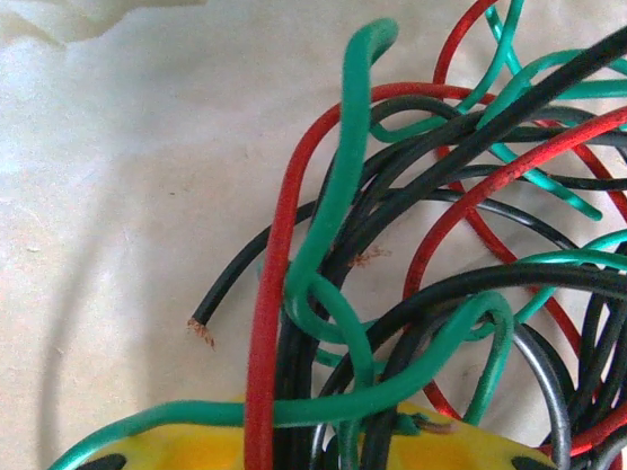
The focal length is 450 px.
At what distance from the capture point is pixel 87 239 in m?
0.092

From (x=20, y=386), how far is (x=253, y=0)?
103mm

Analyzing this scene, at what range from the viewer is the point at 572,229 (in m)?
0.129

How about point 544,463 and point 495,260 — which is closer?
point 544,463

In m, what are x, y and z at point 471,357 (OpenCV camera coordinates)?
(0.040, 0.031, 0.111)

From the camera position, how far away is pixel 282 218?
65 mm

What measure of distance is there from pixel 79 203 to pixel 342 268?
59 millimetres

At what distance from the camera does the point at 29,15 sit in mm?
98

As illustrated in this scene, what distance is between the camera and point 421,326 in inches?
2.59

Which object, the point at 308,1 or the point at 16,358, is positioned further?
the point at 308,1

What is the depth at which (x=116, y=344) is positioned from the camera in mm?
90

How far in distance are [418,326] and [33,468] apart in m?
0.076

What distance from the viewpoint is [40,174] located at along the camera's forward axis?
92mm

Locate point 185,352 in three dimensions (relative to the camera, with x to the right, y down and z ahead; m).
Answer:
(-0.027, 0.025, 0.093)

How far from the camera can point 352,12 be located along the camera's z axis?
0.123 m

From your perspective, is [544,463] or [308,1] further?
[308,1]

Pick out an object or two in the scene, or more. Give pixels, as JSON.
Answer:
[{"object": "cables", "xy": [412, 257]}]
